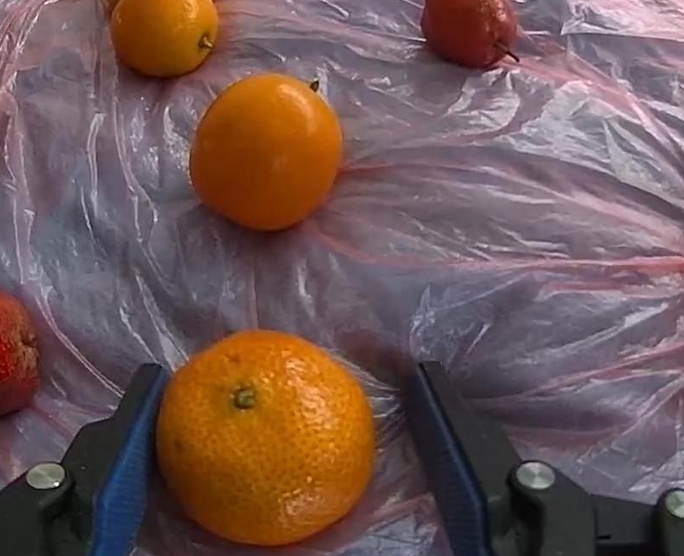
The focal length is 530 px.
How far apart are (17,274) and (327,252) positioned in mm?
86

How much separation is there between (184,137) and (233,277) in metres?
0.052

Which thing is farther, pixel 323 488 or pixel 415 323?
pixel 415 323

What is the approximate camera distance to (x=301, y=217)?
0.444 feet

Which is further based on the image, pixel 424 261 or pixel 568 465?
pixel 424 261

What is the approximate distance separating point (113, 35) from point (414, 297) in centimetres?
13.9

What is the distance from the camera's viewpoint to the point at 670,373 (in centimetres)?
11.5

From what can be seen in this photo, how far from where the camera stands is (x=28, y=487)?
67 mm

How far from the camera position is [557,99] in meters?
0.157

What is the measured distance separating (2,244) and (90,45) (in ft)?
0.296

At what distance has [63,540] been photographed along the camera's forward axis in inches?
2.50

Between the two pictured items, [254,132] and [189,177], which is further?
[189,177]

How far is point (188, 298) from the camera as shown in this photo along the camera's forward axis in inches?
4.97

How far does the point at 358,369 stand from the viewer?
0.119 m

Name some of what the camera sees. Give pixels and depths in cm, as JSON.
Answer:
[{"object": "mandarin", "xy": [268, 437], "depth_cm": 8.9}]

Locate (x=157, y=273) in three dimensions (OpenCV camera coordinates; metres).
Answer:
(-0.047, -0.001, 0.129)

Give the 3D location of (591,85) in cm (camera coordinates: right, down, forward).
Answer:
(8.9, -6.5, 16.1)

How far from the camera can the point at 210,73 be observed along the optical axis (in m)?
0.166
